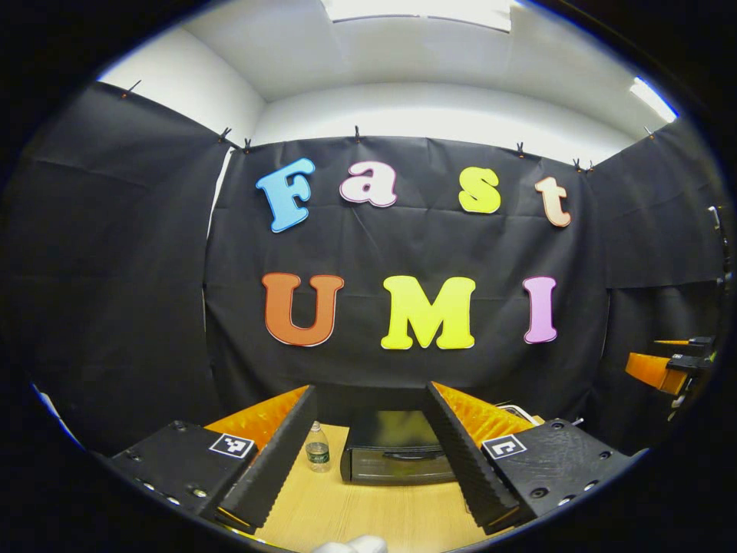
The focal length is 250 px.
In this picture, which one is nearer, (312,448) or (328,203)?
(312,448)

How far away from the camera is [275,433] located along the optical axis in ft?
0.258

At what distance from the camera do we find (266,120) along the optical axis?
1.019 m

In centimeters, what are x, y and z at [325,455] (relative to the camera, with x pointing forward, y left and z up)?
(42.5, 10.6, -48.0)

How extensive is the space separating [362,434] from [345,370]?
371mm

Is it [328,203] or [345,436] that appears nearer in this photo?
[345,436]

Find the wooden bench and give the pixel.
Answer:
(378, 514)

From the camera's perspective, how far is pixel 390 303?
840 mm

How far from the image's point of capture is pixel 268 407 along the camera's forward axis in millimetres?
104

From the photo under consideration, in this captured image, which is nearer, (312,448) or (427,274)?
(312,448)

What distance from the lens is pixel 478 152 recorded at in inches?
34.81

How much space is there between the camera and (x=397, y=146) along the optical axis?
0.899 meters

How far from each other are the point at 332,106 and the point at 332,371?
4.703 feet

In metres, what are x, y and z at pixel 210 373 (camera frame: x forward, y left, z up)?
(0.756, 0.634, -0.432)

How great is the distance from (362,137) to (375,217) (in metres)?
0.453

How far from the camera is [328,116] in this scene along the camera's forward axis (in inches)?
39.11

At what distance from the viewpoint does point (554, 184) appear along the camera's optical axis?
31.01 inches

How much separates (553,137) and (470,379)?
1525 millimetres
